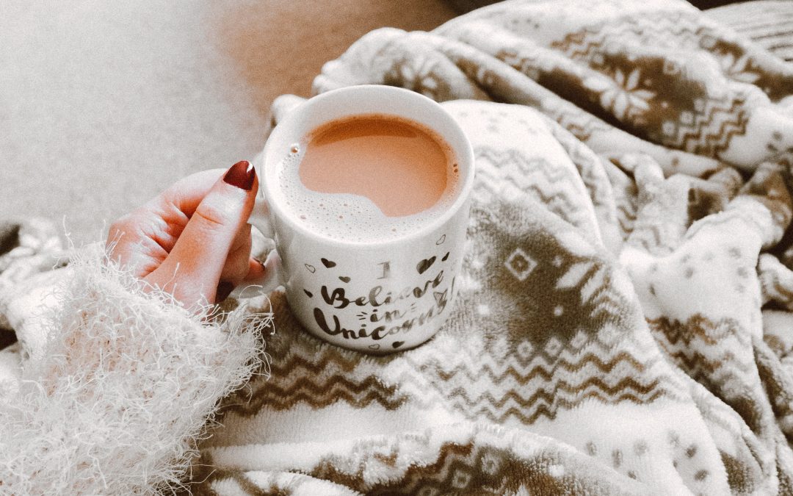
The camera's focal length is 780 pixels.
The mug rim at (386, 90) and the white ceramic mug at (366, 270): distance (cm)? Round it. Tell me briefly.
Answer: Just about 9 cm.
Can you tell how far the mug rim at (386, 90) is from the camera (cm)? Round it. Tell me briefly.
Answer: Maybe 33 cm.
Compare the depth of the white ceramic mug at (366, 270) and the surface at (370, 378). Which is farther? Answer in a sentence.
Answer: That's the surface at (370, 378).
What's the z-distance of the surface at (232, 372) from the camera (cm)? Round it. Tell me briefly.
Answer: 32 cm.
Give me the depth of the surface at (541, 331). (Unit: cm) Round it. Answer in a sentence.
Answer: I'd estimate 38 cm.
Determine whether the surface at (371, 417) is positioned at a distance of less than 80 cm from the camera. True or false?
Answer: True.
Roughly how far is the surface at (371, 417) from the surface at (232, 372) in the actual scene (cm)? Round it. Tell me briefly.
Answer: approx 7 cm
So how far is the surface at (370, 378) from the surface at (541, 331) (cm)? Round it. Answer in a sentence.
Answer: I'd say 9 cm.
